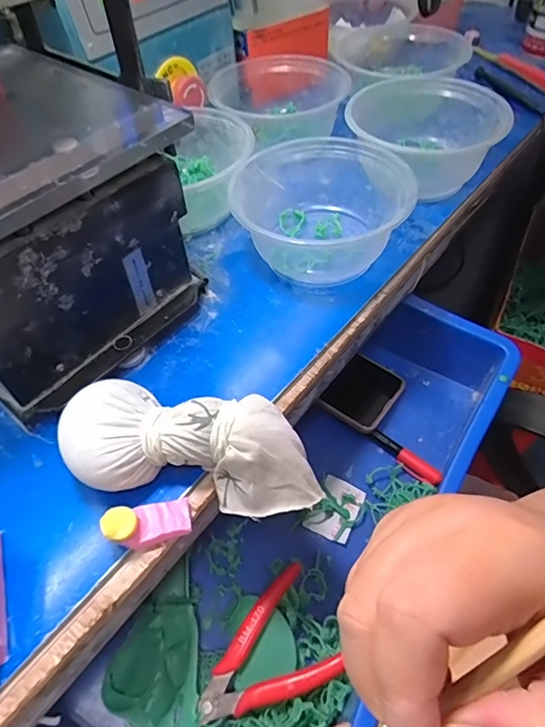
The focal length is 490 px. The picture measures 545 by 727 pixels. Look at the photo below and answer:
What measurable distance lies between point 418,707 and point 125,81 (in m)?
0.300

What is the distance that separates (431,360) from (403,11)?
1.512 feet

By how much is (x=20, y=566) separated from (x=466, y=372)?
39.1 centimetres

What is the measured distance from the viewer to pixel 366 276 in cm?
38.2

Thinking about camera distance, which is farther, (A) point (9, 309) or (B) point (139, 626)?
(B) point (139, 626)

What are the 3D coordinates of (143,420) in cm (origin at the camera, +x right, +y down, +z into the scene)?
(-7.1, 3.1, 26.7)

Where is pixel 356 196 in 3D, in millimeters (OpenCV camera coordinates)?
(71, -141, 412)

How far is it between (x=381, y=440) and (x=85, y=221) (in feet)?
1.008

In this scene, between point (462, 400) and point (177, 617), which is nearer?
point (177, 617)

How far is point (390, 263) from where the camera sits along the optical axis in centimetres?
38.8

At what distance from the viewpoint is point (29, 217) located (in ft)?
0.693

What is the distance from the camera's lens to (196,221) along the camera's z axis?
1.387 feet

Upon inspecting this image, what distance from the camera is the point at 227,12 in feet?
1.530

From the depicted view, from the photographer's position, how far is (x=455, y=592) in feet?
0.400

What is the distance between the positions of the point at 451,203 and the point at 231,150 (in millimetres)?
204

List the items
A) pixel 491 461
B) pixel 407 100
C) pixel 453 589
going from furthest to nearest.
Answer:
1. pixel 491 461
2. pixel 407 100
3. pixel 453 589

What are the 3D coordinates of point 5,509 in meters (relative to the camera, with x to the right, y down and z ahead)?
(-0.154, 0.084, 0.281)

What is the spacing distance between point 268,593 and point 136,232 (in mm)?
272

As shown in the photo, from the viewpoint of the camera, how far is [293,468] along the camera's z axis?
27.4cm

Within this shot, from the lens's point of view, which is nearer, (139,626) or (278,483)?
(278,483)

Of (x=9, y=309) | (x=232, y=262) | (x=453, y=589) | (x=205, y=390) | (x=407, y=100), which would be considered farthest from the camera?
(x=407, y=100)

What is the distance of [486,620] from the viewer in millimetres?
123

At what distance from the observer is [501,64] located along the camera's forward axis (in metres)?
0.580
